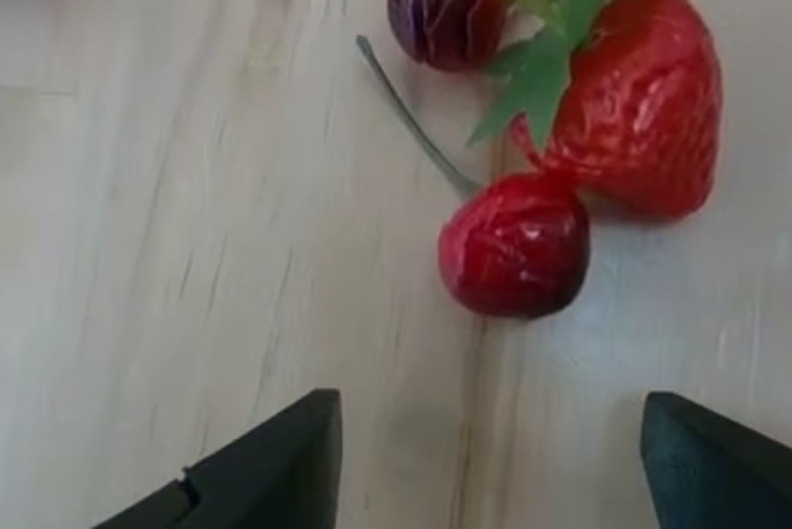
Query: If the photo were mistakenly rotated 180 degrees and then flipped top-to-bottom, which side of centre would the red cherry near x=516, y=244 be on, right or left?
A: right
B: left
Result: B
Query: Sweeping the strawberry near x=643, y=97 closer to the red cherry near x=516, y=244: fingers go on which side of the strawberry near x=643, y=97, left or right, in the camera view?
A: right
B: left
Result: A
Query: Cutting away the image from the bottom up, is the red cherry near x=516, y=244 gone before the strawberry near x=643, y=97?
A: yes
B: no
Result: A
Query: Would someone who claims the strawberry near x=643, y=97 lies right of the image centre be mistaken?
A: yes
B: no
Result: B
